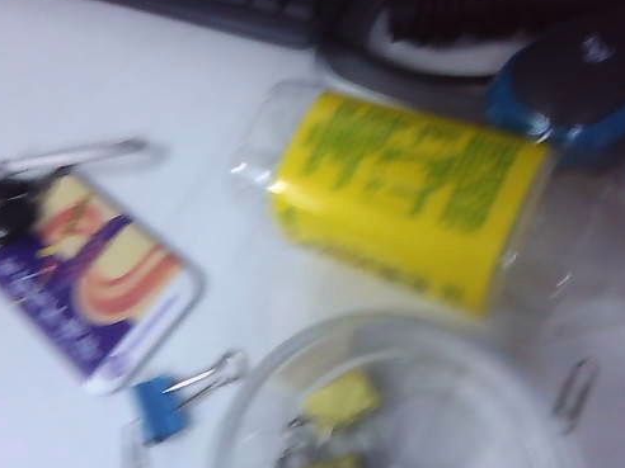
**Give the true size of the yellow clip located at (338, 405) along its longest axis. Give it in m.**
About 0.026 meters.

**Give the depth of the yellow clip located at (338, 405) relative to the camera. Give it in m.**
About 0.222 meters.

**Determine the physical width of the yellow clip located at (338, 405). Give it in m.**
About 0.017 meters.

